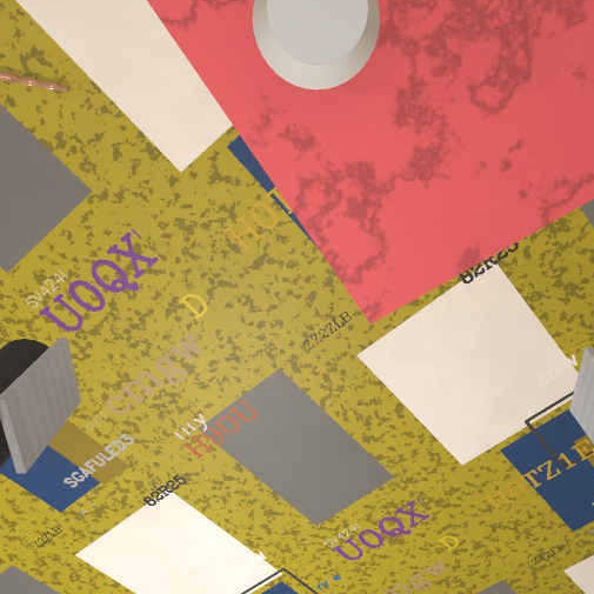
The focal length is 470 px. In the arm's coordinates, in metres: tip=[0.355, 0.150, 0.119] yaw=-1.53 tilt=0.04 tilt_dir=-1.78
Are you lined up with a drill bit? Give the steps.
Drill bit: pixel (32, 82)
Going straight down, the gripper lands at: (316, 173)
Gap right in the image ≈ -0.158 m
Gap up in the image ≈ 0.050 m
Image right, in the arm's axes = (cos(yaw), sin(yaw)) = (cos(-1.53), sin(-1.53)) = (0.041, -0.999)
Image up, in the arm's axes = (-sin(yaw), cos(yaw)) = (0.999, 0.041)
Move = gap right × image right + gap up × image up = -0.158 × (0.041, -0.999) + 0.050 × (0.999, 0.041) = (0.043, 0.160) m
New position = tip + move = (0.355, 0.150) + (0.043, 0.160) = (0.398, 0.310) m
Distance to move = √(0.043² + 0.160²) = 0.166 m
Lined up (within 0.02 m)? 0.166 ≥ 0.02, so no
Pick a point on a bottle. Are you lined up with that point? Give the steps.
Bottle: pixel (315, 18)
Going straight down, the gripper lands at: (316, 173)
Gap right in the image ≈ -0.002 m
Gap up in the image ≈ 0.073 m
Image right, in the arm's axes = (cos(yaw), sin(yaw)) = (cos(-1.53), sin(-1.53)) = (0.041, -0.999)
Image up, in the arm's axes = (-sin(yaw), cos(yaw)) = (0.999, 0.041)
Move = gap right × image right + gap up × image up = -0.002 × (0.041, -0.999) + 0.073 × (0.999, 0.041) = (0.073, 0.005) m
New position = tip + move = (0.355, 0.150) + (0.073, 0.005) = (0.428, 0.155) m
Distance to move = √(0.073² + 0.005²) = 0.073 m
Lined up (within 0.02 m)? 0.073 ≥ 0.02, so no
